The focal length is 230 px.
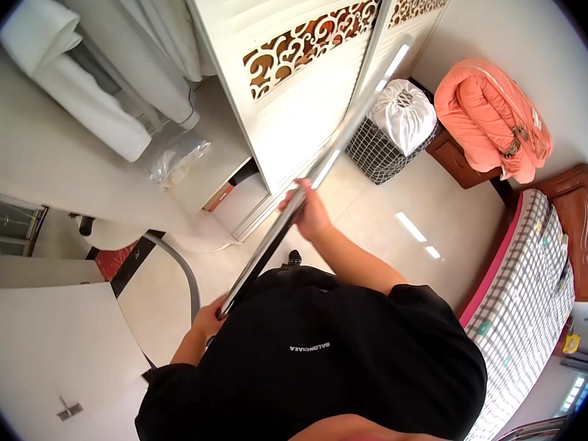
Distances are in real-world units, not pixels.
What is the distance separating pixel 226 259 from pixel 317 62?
1197 millimetres

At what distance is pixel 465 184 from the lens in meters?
1.322

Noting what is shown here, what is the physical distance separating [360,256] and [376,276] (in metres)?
0.049

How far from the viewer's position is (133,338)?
126.0 centimetres

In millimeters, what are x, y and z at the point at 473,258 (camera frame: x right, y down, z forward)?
(1399, 289, 1314)

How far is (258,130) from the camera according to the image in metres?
0.686

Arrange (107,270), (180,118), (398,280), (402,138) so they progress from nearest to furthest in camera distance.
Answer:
1. (398,280)
2. (180,118)
3. (402,138)
4. (107,270)

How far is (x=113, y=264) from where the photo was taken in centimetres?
136.5

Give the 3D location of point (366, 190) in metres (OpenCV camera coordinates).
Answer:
(0.482, -0.202, 1.441)

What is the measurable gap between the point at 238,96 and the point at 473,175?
1.585 m

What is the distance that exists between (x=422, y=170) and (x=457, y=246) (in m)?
0.726

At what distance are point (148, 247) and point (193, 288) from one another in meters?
0.682

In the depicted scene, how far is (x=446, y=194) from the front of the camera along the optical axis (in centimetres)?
158.9

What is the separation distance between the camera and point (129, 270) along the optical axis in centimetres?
137.9

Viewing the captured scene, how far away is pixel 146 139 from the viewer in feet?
1.535

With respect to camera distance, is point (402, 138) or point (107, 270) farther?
point (107, 270)

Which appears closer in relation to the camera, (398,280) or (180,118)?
(398,280)

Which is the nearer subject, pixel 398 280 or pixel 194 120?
pixel 398 280

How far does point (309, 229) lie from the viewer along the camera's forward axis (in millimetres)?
468

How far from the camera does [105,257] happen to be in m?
1.358

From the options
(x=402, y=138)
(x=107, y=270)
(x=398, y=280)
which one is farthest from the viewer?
(x=107, y=270)

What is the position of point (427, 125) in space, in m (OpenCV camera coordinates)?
(0.749, -0.528, 1.017)

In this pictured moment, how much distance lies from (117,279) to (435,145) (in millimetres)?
2762
